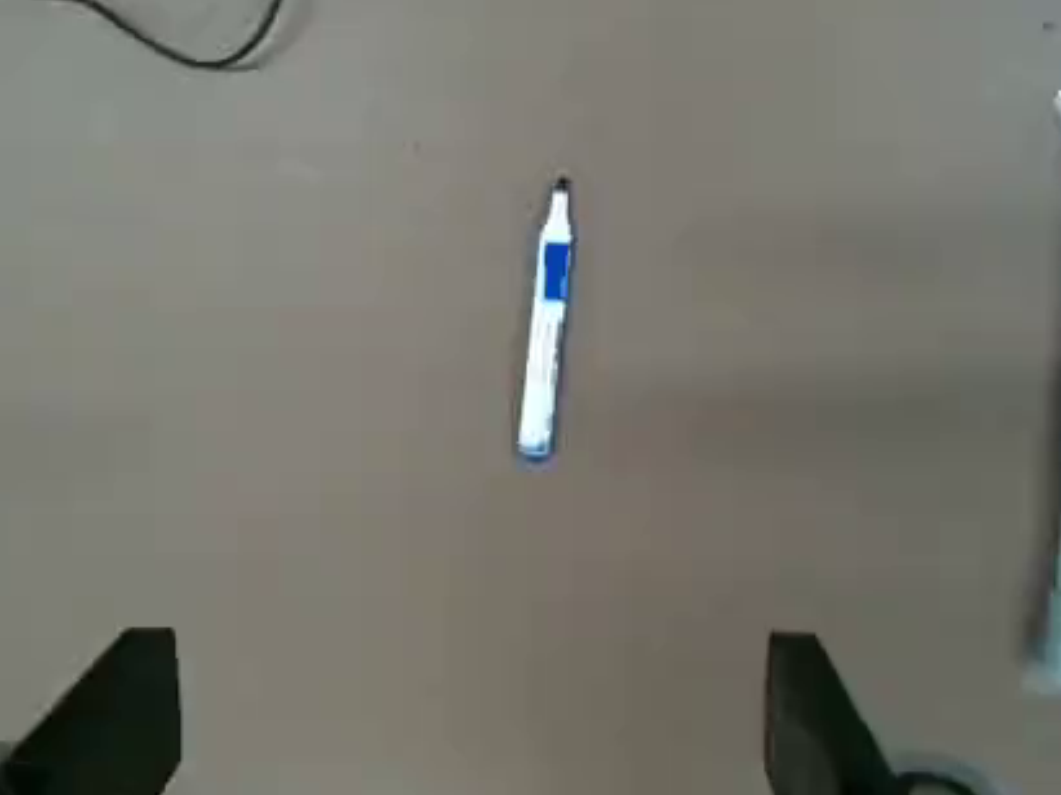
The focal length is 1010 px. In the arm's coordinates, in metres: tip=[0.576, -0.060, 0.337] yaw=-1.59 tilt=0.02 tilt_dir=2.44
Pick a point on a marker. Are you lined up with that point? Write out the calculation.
Marker: pixel (553, 282)
Where the gripper would land: (532, 331)
Gap right in the image ≈ 0.010 m
Gap up in the image ≈ 0.024 m
Image right, in the arm's axes = (cos(yaw), sin(yaw)) = (cos(-1.59), sin(-1.59)) = (-0.019, -1.000)
Image up, in the arm's axes = (-sin(yaw), cos(yaw)) = (1.000, -0.019)
Move = gap right × image right + gap up × image up = 0.010 × (-0.019, -1.000) + 0.024 × (1.000, -0.019) = (0.024, -0.010) m
New position = tip + move = (0.576, -0.060) + (0.024, -0.010) = (0.600, -0.070) m
Length of the move = √(0.024² + (-0.010)²) = 0.026 m
Lined up (within 0.02 m)? 0.026 ≥ 0.02, so no
